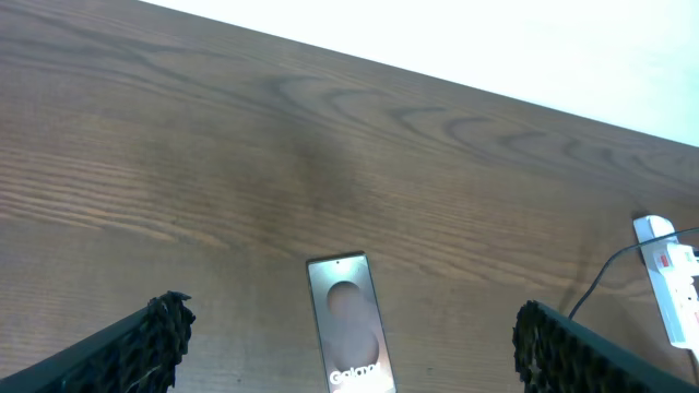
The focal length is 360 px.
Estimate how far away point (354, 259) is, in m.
0.440
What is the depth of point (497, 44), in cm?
55.1
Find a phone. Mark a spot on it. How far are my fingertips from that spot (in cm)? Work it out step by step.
Where the fingertips would meet: at (348, 322), depth ≈ 9.5 cm
Phone: at (343, 296), depth ≈ 42.8 cm
Forward = object depth − fingertip depth = 42.8 − 9.5 = 33.3 cm
Right of the fingertips ≈ -1.0 cm
Down from the fingertips ≈ 8.6 cm
Total distance = √(forward² + right² + down²) = √(33.3² + (-1.0)² + 8.6²) = 34.4 cm
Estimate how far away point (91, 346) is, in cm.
6.9
